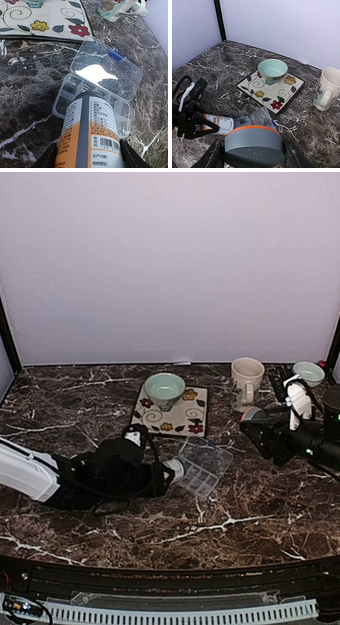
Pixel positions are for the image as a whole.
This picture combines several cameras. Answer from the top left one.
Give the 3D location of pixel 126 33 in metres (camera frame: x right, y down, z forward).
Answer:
(0.134, -0.162, 0.345)

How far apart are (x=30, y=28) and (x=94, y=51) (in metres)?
0.134

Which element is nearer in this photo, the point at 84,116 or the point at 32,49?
the point at 84,116

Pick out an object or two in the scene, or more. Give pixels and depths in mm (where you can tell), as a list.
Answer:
- clear pill box (122, 112)
- orange bottle (91, 136): 74 mm

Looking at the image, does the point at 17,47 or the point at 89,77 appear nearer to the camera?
the point at 17,47

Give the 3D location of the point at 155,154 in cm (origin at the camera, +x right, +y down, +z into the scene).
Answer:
(16.3, 16.3, 20.8)

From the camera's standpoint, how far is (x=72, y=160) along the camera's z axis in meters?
0.061

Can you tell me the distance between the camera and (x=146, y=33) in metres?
0.450

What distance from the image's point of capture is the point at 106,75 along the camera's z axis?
0.228m

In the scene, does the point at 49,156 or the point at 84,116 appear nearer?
the point at 49,156

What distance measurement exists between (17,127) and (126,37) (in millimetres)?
356

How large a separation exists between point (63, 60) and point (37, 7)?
141 millimetres

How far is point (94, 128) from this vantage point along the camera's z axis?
81 mm

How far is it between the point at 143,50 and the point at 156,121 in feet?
0.755

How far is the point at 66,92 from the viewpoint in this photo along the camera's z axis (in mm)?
174

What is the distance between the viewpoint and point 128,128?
202 mm

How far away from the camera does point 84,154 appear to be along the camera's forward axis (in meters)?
0.062

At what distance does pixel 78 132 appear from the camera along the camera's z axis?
79mm
